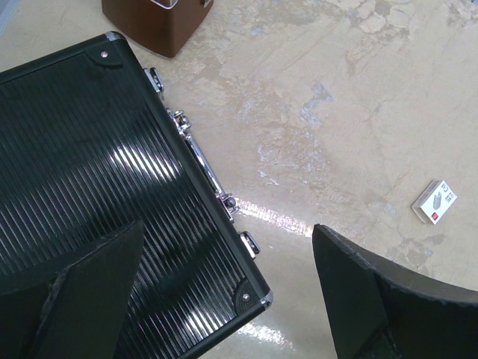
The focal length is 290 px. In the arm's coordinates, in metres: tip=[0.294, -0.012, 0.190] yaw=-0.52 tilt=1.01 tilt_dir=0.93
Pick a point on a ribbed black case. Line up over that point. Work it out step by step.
Ribbed black case: pixel (97, 158)
Spot straight below the gripper: (208, 229)
Error right in the picture ≈ -0.096 m
Error up in the picture ≈ 0.059 m
Picture right, in the arm's axes = (cos(yaw), sin(yaw)) = (cos(-0.52), sin(-0.52)) = (0.868, -0.497)
Picture up, in the arm's axes = (-sin(yaw), cos(yaw)) = (0.497, 0.868)
Move = error right · picture right + error up · picture up = -0.096 · (0.868, -0.497) + 0.059 · (0.497, 0.868) = (-0.054, 0.099) m
Goal = tip + move = (0.294, -0.012) + (-0.054, 0.099) = (0.240, 0.087) m
Distance to move = √((-0.054)² + 0.099²) = 0.113 m
Lined up to begin with (within 0.02 m)? 0.113 ≥ 0.02, so no
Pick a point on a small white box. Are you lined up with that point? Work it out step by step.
Small white box: pixel (434, 202)
Spot straight below the gripper: (208, 229)
Error right in the picture ≈ 0.289 m
Error up in the picture ≈ 0.032 m
Picture right, in the arm's axes = (cos(yaw), sin(yaw)) = (cos(-0.52), sin(-0.52)) = (0.868, -0.497)
Picture up, in the arm's axes = (-sin(yaw), cos(yaw)) = (0.497, 0.868)
Move = error right · picture right + error up · picture up = 0.289 · (0.868, -0.497) + 0.032 · (0.497, 0.868) = (0.267, -0.116) m
Goal = tip + move = (0.294, -0.012) + (0.267, -0.116) = (0.561, -0.128) m
Distance to move = √(0.267² + (-0.116)²) = 0.291 m
Lined up (within 0.02 m)? 0.291 ≥ 0.02, so no
